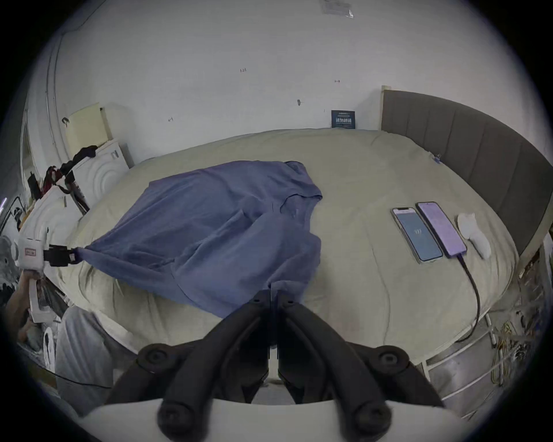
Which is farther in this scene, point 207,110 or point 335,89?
point 207,110

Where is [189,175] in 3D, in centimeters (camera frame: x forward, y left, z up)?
(49.5, 29.6, 15.5)

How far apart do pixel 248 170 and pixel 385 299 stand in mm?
438

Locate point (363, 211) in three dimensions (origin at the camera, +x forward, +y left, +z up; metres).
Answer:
(0.317, -0.184, 0.021)

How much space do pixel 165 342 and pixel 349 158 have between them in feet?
2.204

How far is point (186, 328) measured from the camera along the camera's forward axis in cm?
19.0

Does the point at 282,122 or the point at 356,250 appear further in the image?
the point at 282,122

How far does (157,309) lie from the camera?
20.8cm

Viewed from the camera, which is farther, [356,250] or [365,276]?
[356,250]

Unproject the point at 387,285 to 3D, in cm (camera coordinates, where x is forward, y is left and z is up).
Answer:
(20.1, -17.0, -9.9)

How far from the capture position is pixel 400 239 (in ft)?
0.833

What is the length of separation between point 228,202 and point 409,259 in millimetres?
392

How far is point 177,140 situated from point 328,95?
3.908ft

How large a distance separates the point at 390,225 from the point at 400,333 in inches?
8.19

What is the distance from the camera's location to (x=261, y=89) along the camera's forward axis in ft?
2.775

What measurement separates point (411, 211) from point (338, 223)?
0.190 metres

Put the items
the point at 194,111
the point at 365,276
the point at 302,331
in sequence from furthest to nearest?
1. the point at 194,111
2. the point at 365,276
3. the point at 302,331

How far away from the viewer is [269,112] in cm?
95.9

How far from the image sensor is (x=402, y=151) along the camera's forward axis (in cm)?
49.7

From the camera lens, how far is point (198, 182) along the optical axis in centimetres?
44.7

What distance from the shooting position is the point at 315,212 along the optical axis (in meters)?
0.333

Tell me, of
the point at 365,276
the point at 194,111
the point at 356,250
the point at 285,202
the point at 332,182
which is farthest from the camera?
the point at 194,111

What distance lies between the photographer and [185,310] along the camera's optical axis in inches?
8.22
